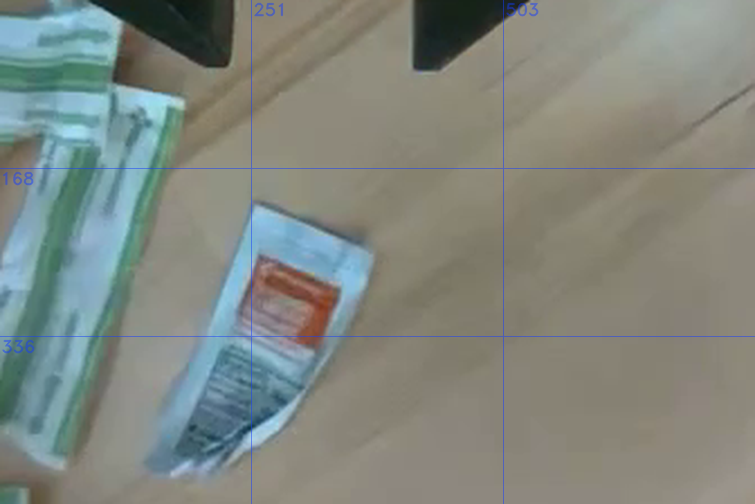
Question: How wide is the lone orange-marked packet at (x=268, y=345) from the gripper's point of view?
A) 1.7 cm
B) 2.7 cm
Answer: B

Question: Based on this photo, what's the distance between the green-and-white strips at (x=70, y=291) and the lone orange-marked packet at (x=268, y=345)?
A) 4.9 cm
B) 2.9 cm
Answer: A

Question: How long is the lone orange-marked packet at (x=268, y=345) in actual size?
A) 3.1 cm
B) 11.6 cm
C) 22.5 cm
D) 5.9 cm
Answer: D

